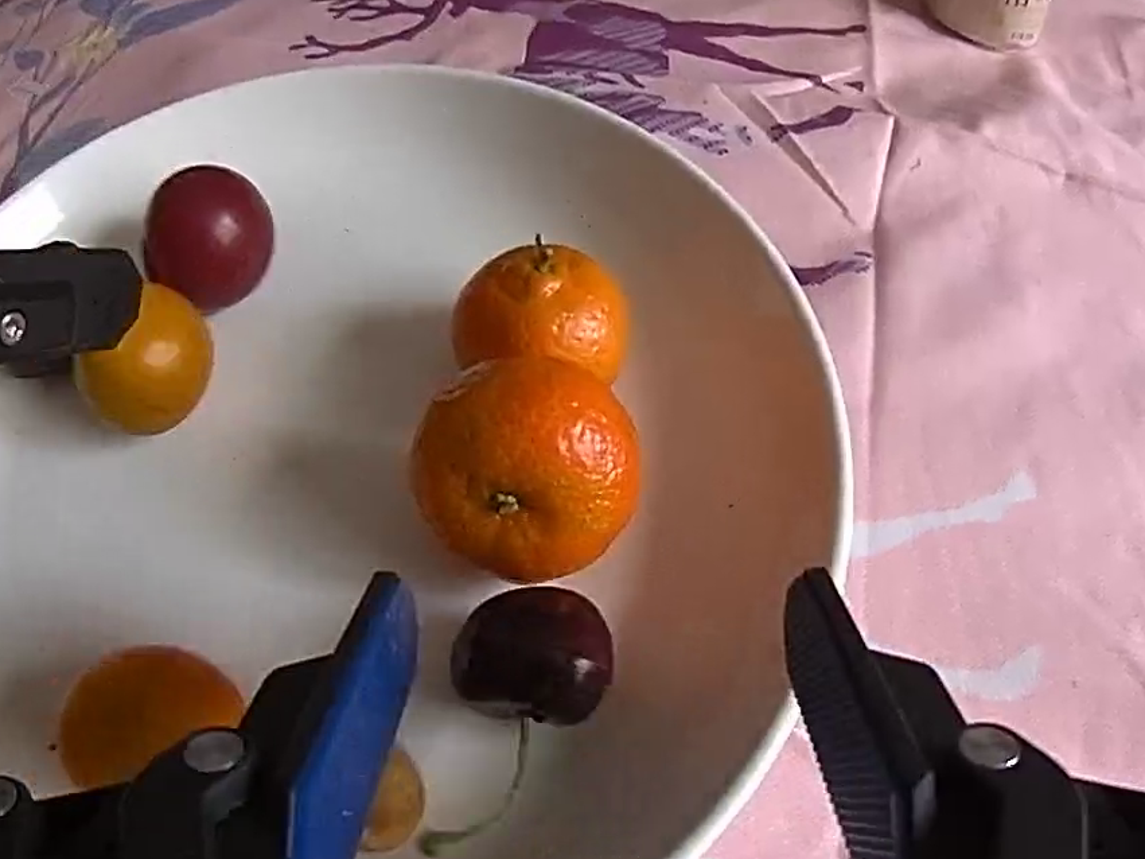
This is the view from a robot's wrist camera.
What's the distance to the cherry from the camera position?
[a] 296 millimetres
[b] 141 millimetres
[b]
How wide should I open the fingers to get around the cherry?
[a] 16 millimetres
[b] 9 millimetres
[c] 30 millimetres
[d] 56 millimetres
[c]
